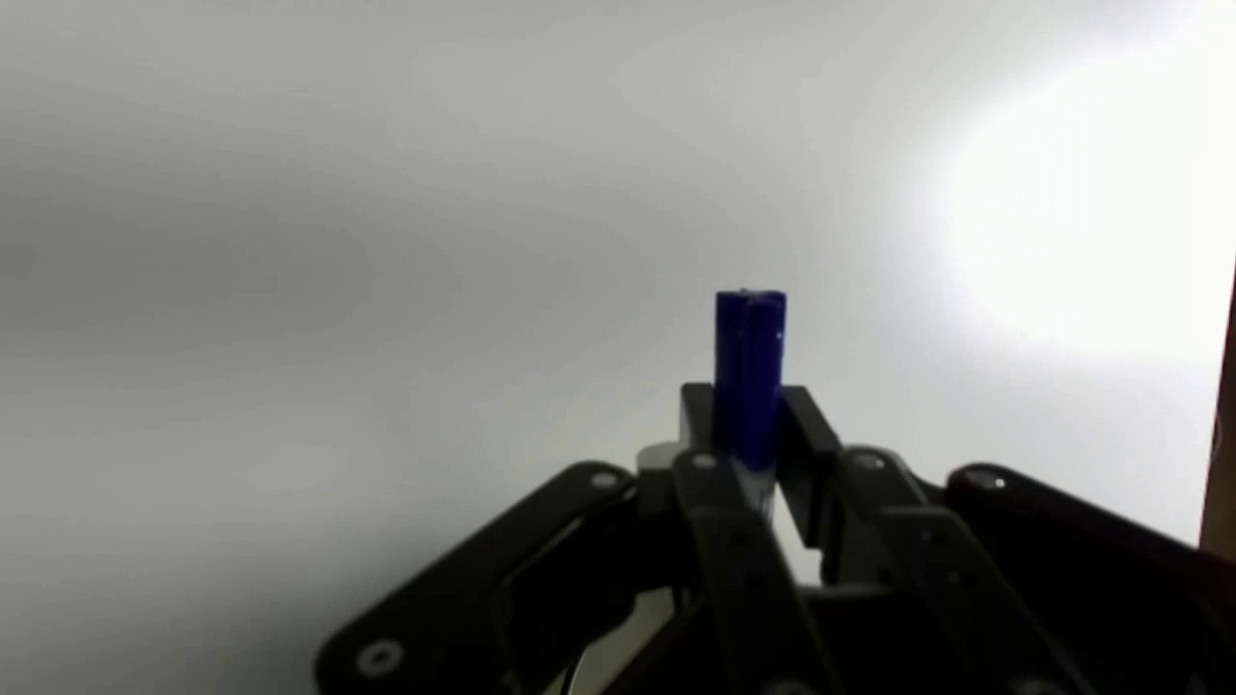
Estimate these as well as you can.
[request] How far does the purple cap at (749, 372) lie from the point of view of this shot? (Unit: inches) A rough figure will do. Tell me briefly.
[reply] 6 in or so.
